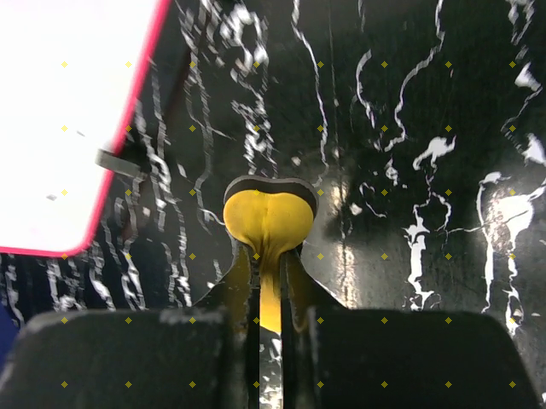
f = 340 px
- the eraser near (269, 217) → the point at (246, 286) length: 3.5 centimeters
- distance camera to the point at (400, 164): 18.4 centimeters
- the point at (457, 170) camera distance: 17.1 centimeters
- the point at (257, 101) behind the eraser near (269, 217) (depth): 9.9 centimeters
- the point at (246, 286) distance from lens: 9.5 centimeters
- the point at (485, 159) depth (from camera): 16.4 centimeters
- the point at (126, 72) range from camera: 23.1 centimeters
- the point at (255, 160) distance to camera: 23.1 centimeters
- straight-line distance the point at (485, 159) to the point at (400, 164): 4.1 centimeters
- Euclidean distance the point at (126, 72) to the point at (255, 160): 11.0 centimeters
